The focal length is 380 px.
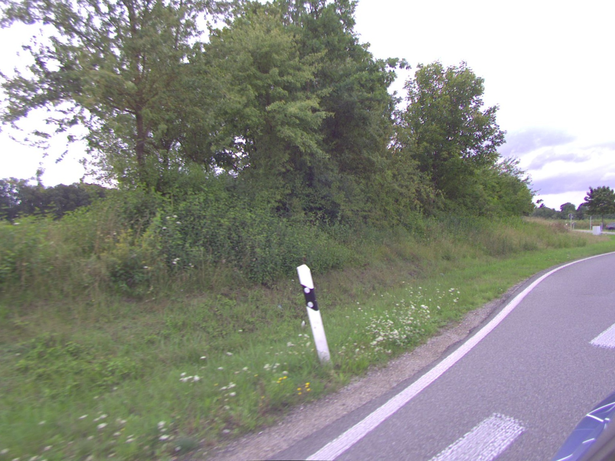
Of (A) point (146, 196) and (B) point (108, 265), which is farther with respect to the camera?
(A) point (146, 196)

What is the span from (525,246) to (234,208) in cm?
1916

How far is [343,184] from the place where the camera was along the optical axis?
538 inches

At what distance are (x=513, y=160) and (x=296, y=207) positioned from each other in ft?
103

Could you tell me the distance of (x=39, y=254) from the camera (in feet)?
15.9

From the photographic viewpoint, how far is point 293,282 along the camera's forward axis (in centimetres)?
823

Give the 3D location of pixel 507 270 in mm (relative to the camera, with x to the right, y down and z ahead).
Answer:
(6324, 1214, 12385)

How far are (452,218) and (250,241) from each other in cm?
1656

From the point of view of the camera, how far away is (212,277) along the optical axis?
6.72 meters

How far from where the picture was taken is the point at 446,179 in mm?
24727

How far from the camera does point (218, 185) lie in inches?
387

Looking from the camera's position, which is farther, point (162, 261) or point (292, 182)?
point (292, 182)

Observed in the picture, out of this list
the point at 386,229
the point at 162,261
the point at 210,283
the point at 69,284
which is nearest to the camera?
the point at 69,284

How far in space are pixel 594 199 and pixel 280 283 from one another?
93070 millimetres

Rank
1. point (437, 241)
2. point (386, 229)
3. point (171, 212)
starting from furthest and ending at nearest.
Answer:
point (437, 241)
point (386, 229)
point (171, 212)

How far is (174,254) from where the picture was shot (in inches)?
258

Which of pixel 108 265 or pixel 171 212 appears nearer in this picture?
pixel 108 265

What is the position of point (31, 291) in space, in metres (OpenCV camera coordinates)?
(-3.50, 0.75, 4.71)

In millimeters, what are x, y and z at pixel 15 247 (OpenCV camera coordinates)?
(-3939, 219, 4988)

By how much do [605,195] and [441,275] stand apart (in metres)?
85.5

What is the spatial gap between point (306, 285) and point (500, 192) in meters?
26.5

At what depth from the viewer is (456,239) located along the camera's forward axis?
19.7 m

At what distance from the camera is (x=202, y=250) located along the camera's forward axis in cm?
731
